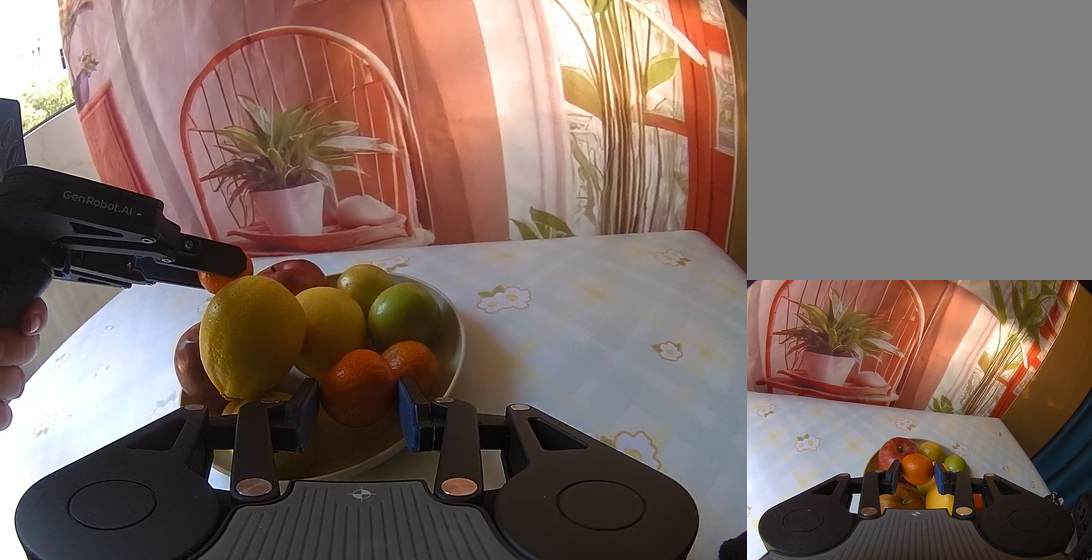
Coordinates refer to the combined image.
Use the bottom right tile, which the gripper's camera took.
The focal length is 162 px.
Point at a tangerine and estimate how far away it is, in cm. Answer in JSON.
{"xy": [917, 469], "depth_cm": 13.7}
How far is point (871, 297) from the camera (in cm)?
25.6
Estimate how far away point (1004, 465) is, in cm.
36.3
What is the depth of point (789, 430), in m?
0.22
